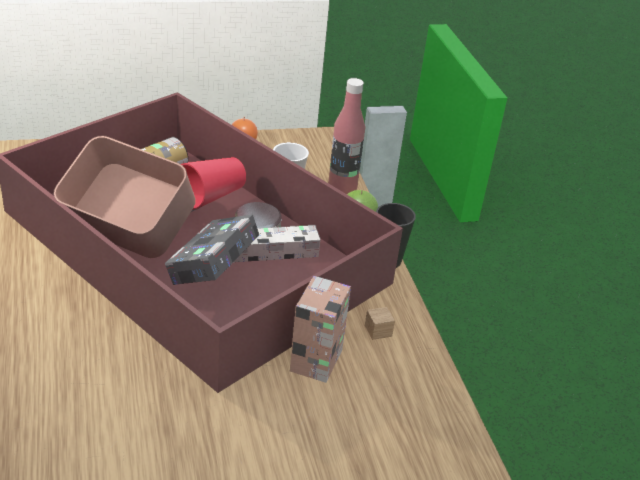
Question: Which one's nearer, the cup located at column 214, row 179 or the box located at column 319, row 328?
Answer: The box.

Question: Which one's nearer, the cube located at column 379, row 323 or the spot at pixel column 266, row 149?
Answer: The cube located at column 379, row 323.

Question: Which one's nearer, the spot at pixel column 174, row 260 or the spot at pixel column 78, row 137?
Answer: The spot at pixel column 174, row 260.

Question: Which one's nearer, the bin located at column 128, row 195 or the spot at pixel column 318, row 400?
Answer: The spot at pixel column 318, row 400.

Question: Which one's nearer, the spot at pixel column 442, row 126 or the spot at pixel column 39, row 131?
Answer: The spot at pixel column 39, row 131.

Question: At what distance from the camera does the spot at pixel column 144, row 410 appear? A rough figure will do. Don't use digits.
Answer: One hundred twenty-nine centimetres.

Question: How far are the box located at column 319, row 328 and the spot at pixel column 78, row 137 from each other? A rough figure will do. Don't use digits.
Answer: Sixty-seven centimetres.

